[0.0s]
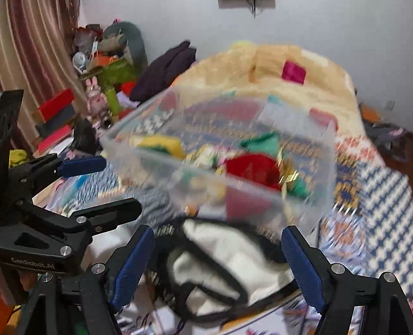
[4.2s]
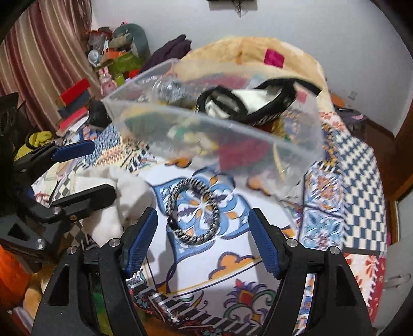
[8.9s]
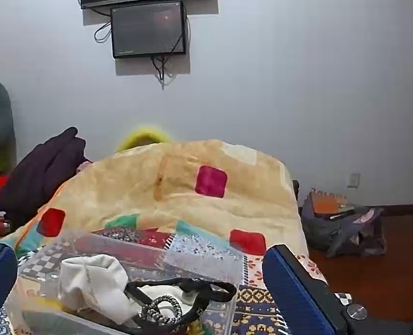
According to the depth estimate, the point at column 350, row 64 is 152.2 cm from the camera.
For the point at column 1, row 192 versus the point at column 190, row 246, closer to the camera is the point at column 190, row 246.
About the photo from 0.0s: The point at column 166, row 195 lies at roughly 24.0 cm from the camera.
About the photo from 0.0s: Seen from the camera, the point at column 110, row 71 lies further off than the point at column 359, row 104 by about 25.2 cm.
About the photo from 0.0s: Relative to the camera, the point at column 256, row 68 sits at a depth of 63.3 cm.
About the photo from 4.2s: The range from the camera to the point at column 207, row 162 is 18.1 cm.
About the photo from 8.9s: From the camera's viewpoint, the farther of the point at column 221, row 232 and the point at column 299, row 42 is the point at column 299, row 42.
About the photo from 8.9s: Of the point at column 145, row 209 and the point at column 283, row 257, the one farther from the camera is the point at column 145, row 209.
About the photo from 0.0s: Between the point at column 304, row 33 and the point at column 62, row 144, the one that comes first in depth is the point at column 62, row 144.
